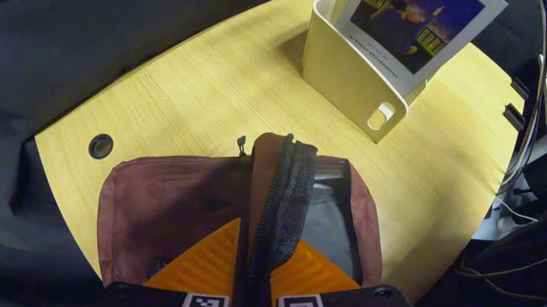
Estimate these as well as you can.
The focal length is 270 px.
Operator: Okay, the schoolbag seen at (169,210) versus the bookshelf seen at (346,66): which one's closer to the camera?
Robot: The schoolbag.
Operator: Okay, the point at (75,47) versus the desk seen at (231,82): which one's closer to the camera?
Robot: The point at (75,47).
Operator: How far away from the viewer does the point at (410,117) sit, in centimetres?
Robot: 51.5cm.
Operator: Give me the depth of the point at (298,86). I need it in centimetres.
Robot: 51.8cm.
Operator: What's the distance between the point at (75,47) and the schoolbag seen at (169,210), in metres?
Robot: 0.334m.
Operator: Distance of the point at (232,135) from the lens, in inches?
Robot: 18.4in.
